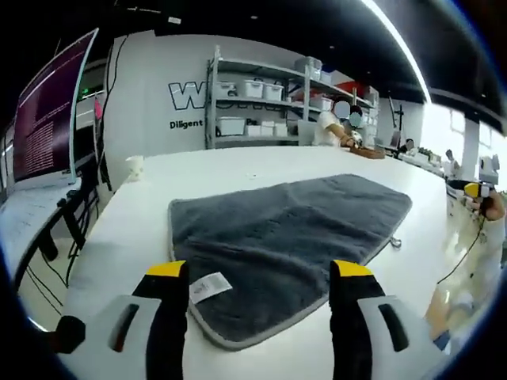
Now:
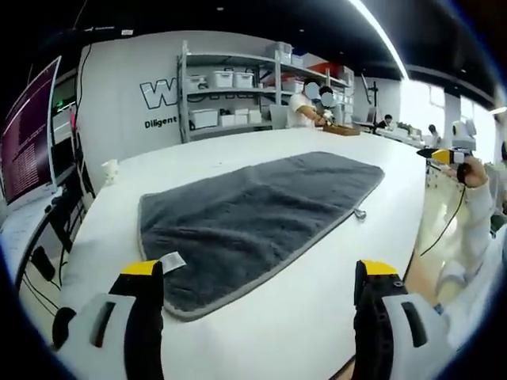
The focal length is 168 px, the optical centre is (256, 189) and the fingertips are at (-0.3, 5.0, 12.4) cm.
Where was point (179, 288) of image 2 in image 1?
[226, 315]
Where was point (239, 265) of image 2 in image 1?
[291, 291]
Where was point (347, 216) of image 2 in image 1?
[384, 244]
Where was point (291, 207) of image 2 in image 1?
[335, 231]
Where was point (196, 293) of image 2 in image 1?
[245, 321]
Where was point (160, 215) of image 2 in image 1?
[195, 226]
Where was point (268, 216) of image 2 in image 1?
[314, 240]
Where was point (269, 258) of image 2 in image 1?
[321, 285]
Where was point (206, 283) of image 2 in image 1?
[257, 310]
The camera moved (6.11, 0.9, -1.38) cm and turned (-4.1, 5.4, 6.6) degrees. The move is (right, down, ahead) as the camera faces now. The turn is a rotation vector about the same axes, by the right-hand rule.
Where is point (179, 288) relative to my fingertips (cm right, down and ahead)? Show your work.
Same point in image 1: (226, 315)
Lens distortion: too large to triangulate
Depth ≈ 16.1 cm
Right of the camera ≈ -9.2 cm
Down from the camera ≈ 11.9 cm
From the fingertips = (right, down, depth) − fingertips = (-9.2, 11.9, 16.1) − (-0.3, 5.0, 12.4) = (-8.9, 6.9, 3.7) cm
Between the fingers? no
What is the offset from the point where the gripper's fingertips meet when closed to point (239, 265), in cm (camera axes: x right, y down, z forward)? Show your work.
Same point in image 1: (291, 291)
Lens distortion: too large to triangulate
Depth ≈ 20.0 cm
Right of the camera ≈ -2.2 cm
Down from the camera ≈ 9.8 cm
From the fingertips = (right, down, depth) − fingertips = (-2.2, 9.8, 20.0) − (-0.3, 5.0, 12.4) = (-1.9, 4.8, 7.6) cm
Between the fingers? no
